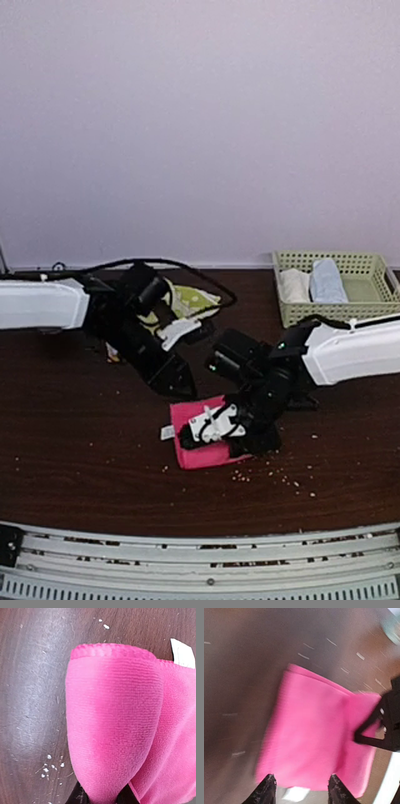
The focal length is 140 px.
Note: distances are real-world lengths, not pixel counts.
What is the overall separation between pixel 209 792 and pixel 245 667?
0.167m

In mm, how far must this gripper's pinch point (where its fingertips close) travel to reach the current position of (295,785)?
79

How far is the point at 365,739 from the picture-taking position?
0.153 m

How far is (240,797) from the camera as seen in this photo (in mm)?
134

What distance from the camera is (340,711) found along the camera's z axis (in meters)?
0.191

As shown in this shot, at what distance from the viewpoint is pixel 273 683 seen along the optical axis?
169 millimetres

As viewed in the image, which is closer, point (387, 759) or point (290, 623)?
point (290, 623)

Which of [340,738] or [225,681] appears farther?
[340,738]

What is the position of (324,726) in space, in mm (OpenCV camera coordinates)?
(30, 27, 179)

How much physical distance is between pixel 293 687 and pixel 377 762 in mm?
212

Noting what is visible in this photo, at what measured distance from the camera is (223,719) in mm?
141

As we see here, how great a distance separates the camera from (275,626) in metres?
0.179

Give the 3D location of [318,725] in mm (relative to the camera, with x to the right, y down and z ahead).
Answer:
(21, 25, 176)

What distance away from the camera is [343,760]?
0.170 meters

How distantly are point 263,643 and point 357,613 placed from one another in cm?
24.8

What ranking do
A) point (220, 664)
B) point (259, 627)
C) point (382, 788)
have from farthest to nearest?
point (382, 788), point (259, 627), point (220, 664)

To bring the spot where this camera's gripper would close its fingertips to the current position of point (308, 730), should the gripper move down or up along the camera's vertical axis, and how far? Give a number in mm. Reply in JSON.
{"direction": "up", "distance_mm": 24}

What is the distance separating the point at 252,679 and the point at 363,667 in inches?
7.64

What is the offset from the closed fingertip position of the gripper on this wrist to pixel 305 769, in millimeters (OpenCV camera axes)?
(5, 24, 69)

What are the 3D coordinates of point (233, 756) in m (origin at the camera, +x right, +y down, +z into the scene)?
(-0.081, 0.059, 0.140)

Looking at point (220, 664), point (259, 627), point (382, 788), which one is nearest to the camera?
point (220, 664)

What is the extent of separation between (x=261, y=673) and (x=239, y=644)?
0.173 ft

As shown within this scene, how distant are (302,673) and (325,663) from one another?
0.048 m

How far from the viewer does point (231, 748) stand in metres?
0.140

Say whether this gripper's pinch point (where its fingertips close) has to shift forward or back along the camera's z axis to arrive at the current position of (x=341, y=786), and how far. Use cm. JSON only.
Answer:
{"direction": "back", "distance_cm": 2.1}

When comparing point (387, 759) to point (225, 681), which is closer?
point (225, 681)

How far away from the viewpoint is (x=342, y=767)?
0.546 ft
